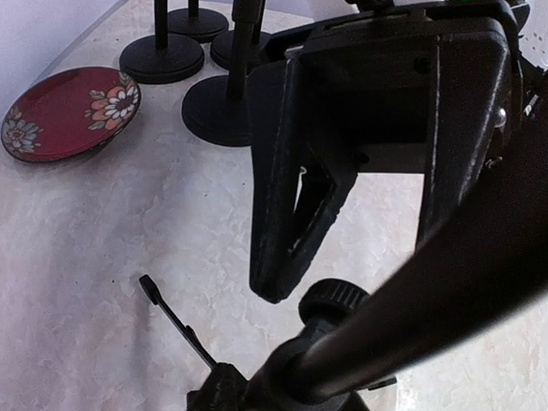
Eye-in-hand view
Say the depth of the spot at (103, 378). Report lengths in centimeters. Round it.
18 cm
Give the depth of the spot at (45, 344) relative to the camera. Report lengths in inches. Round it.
7 in
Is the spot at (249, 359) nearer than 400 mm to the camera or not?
yes
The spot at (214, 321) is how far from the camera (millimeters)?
219 mm
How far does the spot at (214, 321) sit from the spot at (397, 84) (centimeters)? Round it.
19 cm
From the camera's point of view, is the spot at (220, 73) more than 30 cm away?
yes
